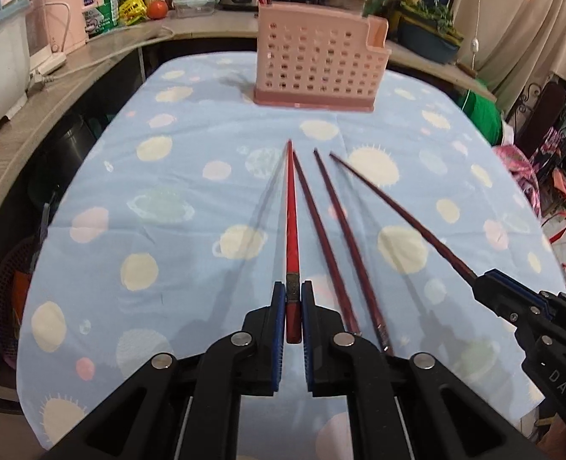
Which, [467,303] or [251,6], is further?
[251,6]

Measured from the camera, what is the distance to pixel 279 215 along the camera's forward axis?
0.767 ft

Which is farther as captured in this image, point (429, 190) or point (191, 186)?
point (429, 190)

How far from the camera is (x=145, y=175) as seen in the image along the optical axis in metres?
0.245

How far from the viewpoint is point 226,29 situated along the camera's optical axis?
48.6 cm

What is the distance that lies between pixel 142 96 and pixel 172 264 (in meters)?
0.323

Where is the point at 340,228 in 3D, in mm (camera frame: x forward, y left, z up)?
(232, -52, 1)

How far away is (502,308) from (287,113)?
12.87 inches

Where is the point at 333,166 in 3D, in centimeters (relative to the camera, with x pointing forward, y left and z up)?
(27.6, -5.5, 7.0)

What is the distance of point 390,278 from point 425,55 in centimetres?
81.4

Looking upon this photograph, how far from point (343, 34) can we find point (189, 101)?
23.6cm

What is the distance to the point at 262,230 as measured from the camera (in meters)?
0.223

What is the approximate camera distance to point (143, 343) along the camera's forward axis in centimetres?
15.8

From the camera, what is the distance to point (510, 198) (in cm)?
29.6

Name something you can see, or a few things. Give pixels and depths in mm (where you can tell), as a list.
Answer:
- pink perforated holder (320,61): 285 mm
- blue planet-print cloth (191,200): 233 mm
- bright red chopstick (291,217)

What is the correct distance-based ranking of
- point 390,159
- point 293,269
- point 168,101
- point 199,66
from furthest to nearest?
point 199,66 → point 168,101 → point 390,159 → point 293,269

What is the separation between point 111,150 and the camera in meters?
0.263

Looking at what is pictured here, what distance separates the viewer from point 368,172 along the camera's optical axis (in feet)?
0.909
